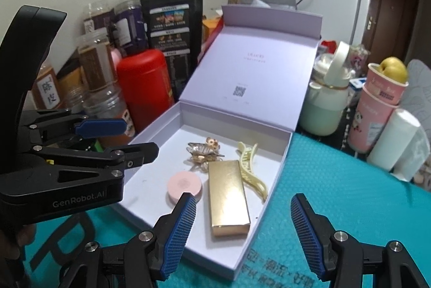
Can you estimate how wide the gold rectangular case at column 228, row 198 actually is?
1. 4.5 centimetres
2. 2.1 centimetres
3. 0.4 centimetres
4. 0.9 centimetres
1.
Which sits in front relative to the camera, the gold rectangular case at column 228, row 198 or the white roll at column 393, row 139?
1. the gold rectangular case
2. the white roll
1.
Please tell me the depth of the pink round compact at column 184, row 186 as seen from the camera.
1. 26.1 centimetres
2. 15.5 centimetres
1.
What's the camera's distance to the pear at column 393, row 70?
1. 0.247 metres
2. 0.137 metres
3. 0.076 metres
1.
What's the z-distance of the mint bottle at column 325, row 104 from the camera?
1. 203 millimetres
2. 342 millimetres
2.
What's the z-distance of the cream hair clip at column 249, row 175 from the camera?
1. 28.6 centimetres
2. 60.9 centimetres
1.
